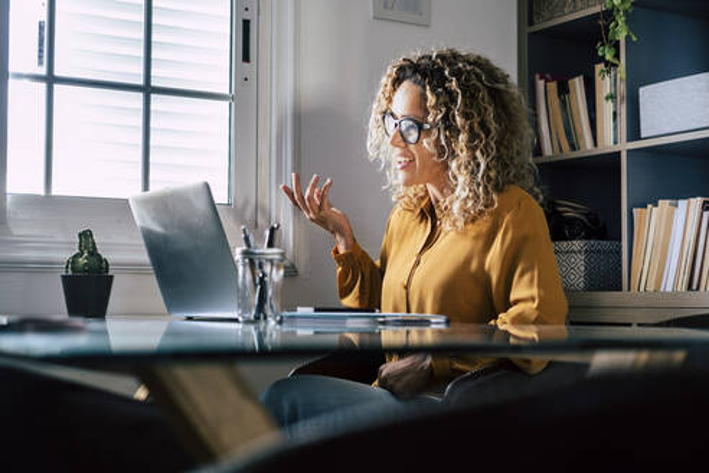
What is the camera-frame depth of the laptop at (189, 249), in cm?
186.5
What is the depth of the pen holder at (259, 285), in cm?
131.2
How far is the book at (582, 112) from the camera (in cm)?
304.9
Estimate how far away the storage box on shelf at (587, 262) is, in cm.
287.7
